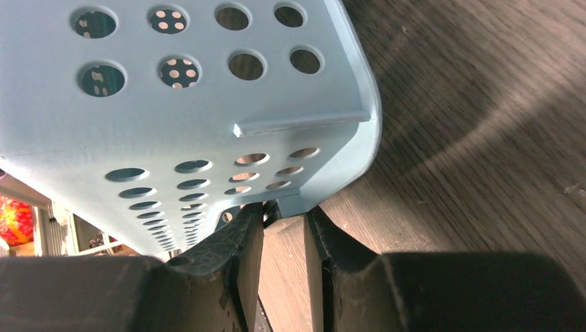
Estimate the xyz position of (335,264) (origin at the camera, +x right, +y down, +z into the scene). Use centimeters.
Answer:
(1.1, 2.2, 6.9)

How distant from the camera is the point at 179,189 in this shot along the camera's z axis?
0.088 m

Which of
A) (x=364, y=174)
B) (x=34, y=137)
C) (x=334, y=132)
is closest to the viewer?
(x=34, y=137)

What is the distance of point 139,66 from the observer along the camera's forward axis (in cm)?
6.9

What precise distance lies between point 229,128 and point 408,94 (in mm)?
75

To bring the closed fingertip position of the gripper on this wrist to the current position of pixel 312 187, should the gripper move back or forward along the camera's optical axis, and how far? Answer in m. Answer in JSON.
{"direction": "back", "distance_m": 0.033}

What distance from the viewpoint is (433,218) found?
115 mm

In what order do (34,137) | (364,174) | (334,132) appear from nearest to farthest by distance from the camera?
(34,137) → (334,132) → (364,174)

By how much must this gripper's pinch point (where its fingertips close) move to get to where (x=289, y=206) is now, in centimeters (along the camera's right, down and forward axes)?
(0.3, -0.3, -2.5)

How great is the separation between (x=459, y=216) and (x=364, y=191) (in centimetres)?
4.7

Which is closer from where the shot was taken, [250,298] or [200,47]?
[200,47]

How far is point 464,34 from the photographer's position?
0.297 ft

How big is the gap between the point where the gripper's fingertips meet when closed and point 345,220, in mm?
38

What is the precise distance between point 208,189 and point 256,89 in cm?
3.8

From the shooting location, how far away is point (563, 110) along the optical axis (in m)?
0.075

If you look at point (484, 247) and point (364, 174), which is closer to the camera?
point (484, 247)

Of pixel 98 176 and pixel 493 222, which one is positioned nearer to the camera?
pixel 98 176

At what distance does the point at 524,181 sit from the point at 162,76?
4.05 inches

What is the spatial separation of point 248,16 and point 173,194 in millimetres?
54

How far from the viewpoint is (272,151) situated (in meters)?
0.080

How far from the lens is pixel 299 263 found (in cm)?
22.8

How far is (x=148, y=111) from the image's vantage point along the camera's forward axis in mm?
67

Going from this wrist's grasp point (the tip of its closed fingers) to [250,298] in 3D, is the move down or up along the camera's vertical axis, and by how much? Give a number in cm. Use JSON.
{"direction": "down", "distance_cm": 2.6}

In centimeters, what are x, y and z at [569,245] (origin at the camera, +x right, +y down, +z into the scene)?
(7.6, 2.0, 8.0)

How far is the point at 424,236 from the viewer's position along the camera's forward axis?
0.121m

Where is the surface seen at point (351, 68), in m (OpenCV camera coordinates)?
(0.017, -0.027, 0.081)
